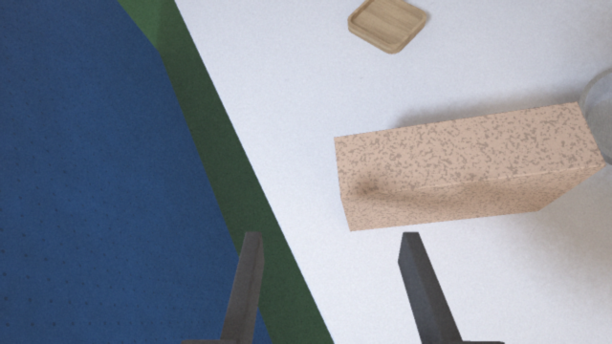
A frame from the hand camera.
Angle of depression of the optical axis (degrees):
65°
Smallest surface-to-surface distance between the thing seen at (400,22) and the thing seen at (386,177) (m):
0.159m
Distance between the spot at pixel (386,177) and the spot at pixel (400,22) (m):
0.268m
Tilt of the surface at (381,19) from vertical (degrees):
90°
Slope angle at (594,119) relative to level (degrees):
0°
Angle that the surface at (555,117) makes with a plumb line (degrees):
90°
